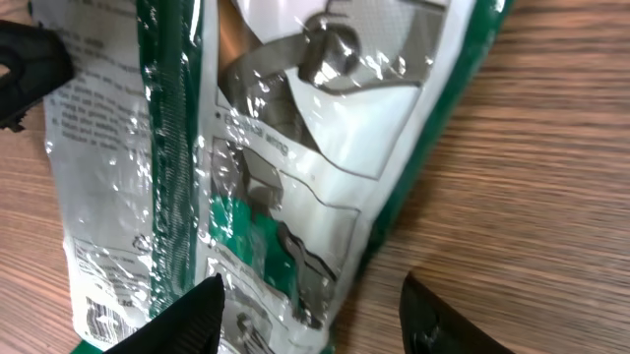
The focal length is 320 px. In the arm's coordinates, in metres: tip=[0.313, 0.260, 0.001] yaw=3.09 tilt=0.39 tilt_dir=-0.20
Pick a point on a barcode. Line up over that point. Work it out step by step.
Barcode: at (110, 329)
Going straight down, the gripper lands at: (311, 293)
Gap right in the picture ≈ -0.101 m
Gap up in the picture ≈ -0.056 m
Picture right, in the arm's axes = (cos(yaw), sin(yaw)) = (cos(3.09), sin(3.09)) = (-0.999, 0.052)
Picture up, in the arm's axes = (-sin(yaw), cos(yaw)) = (-0.052, -0.999)
Move = gap right · picture right + gap up · picture up = -0.101 · (-0.999, 0.052) + (-0.056) · (-0.052, -0.999) = (0.104, 0.051) m
New position = tip + move = (0.313, 0.260) + (0.104, 0.051) = (0.417, 0.311) m
Distance to move = √(0.104² + 0.051²) = 0.116 m
Lined up before the move (within 0.02 m)? 0.116 ≥ 0.02, so no
